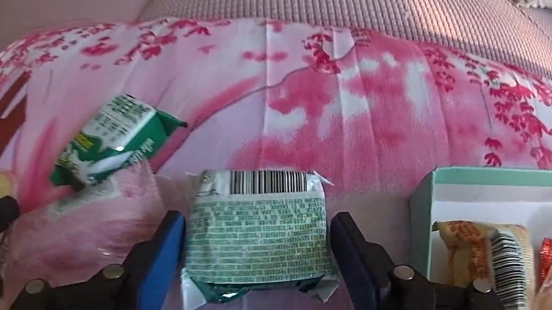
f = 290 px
(1) One statement says the pink snack bag @ (83, 231) is right of the image centre; another says it is left. Which should be accepted, the first or the second?
Solution: the second
(2) Which of the green wrapped snack or the green-and-white snack packet @ (111, 145) has the larger y coordinate if y increases downward in the image?
Solution: the green wrapped snack
(3) If you stood facing the lens, would the green-and-white snack packet @ (111, 145) be on your right compared to the green wrapped snack?
Solution: yes
(4) If I drag the green wrapped snack straight away from the green-and-white snack packet @ (111, 145), which way does it move in the image, right or left?
Solution: right
(5) With image rows numbered from the top starting at zero, is the row number of the green-and-white snack packet @ (111, 145) larger than that of the green wrapped snack?
Solution: no
(6) Should someone behind the camera, looking the same way, grab the pink snack bag @ (83, 231) with their right or left hand to avoid reaching across their body?
Solution: left
